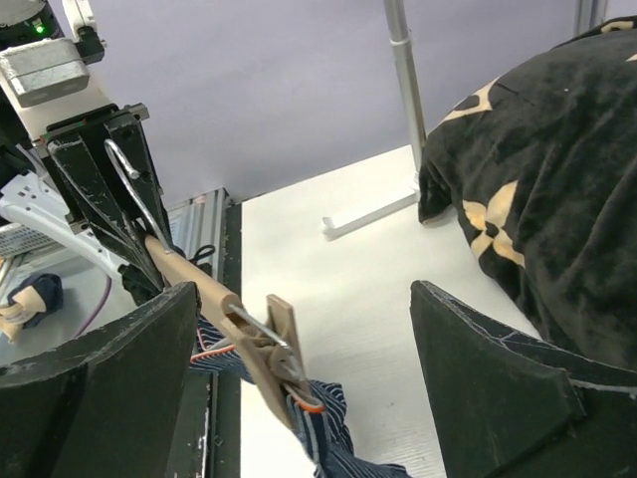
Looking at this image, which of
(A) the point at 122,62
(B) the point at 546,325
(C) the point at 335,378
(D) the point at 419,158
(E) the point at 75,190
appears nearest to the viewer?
(E) the point at 75,190

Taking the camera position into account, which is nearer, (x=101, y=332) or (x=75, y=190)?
(x=101, y=332)

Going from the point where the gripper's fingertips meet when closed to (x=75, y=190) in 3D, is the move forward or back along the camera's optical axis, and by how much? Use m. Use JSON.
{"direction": "forward", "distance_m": 0.154}

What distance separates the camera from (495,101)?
1.724 ft

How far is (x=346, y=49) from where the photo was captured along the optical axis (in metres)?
0.737

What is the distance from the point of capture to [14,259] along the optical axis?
990 millimetres

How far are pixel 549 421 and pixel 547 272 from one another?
41.5cm

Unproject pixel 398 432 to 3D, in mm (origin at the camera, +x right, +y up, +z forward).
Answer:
(88, -212, 472)

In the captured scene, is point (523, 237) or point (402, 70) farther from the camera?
point (402, 70)

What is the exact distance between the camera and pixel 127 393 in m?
0.090

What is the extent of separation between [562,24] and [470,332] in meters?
0.865

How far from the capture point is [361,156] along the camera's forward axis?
35.18 inches

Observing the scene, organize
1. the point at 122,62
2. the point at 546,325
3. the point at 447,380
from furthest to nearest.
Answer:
the point at 122,62 → the point at 546,325 → the point at 447,380

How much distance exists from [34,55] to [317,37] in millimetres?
553

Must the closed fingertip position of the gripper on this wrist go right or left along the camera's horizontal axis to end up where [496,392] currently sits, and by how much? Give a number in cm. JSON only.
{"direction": "right", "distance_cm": 4.0}

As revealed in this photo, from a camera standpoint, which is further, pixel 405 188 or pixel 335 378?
pixel 405 188

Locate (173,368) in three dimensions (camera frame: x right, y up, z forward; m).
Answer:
(-0.041, -0.036, 0.119)

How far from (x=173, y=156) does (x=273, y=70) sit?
0.260 meters

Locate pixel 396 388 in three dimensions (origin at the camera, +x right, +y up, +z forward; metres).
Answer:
(0.091, -0.176, 0.506)

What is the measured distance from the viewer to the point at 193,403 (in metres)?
0.580

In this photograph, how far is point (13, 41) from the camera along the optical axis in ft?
0.964

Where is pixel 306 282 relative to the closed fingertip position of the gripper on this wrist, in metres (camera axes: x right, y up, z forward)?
(-0.014, -0.049, 0.510)

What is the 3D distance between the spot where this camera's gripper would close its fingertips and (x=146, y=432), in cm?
6.7

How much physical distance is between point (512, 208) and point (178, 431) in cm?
49.4

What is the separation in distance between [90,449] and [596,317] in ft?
1.375

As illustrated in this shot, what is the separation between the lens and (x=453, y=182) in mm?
593

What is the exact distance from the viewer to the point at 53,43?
0.807 feet
